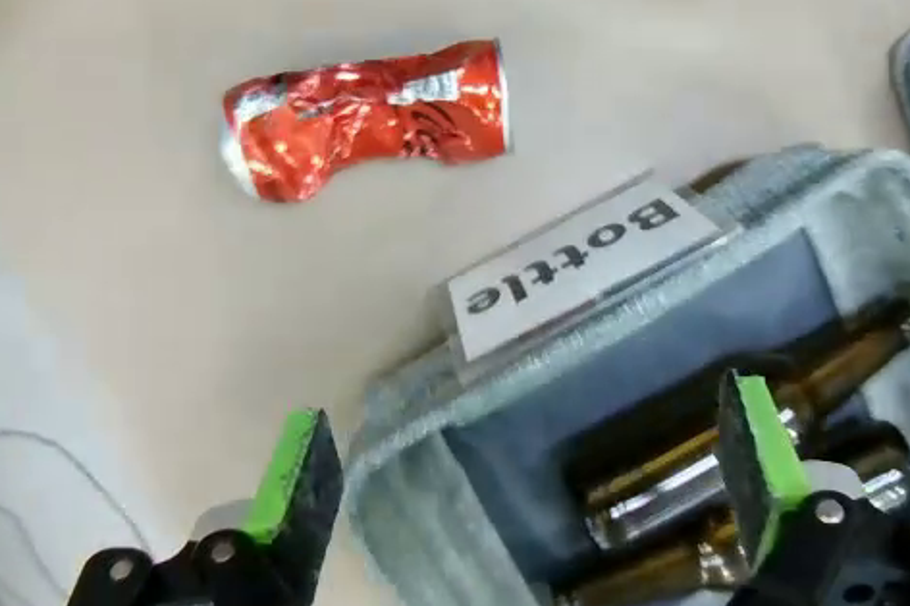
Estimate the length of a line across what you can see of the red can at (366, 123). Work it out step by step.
True size ≈ 11.9 cm
Endpoints: (223, 149), (506, 99)
Size in the image = √((506 - 223)² + (149 - 99)²) = 287 px
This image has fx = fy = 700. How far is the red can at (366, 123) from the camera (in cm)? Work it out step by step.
Depth = focal length × true size / size in the image = 700 × 11.9 / 287 = 29.0 cm
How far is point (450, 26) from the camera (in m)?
0.33
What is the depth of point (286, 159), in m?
0.29
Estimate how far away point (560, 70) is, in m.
0.32
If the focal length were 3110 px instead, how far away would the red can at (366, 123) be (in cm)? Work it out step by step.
Depth = focal length × true size / size in the image = 3110 × 11.9 / 287 = 129.0 cm
